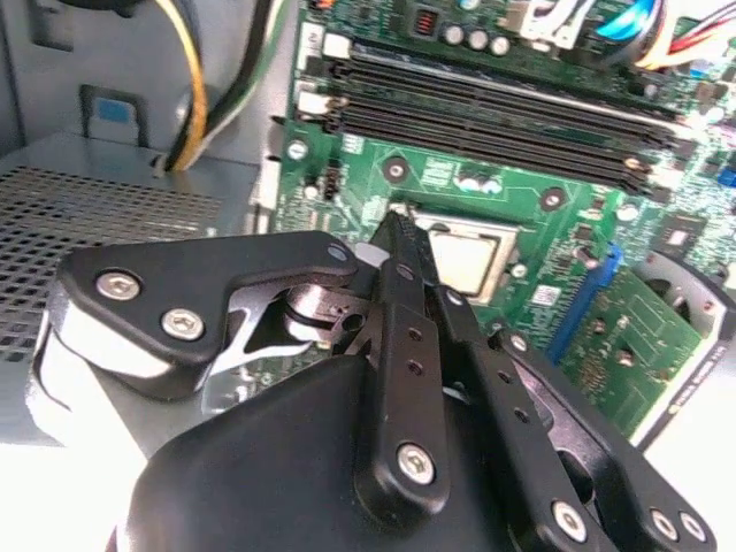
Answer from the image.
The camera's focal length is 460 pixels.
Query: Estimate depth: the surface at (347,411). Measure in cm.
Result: 7.8
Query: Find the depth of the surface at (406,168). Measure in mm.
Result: 198
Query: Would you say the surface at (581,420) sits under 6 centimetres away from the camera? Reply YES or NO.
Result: NO.
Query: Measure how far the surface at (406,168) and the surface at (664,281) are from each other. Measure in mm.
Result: 121
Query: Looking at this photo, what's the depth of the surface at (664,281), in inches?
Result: 7.6
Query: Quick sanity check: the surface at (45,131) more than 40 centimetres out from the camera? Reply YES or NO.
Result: NO.
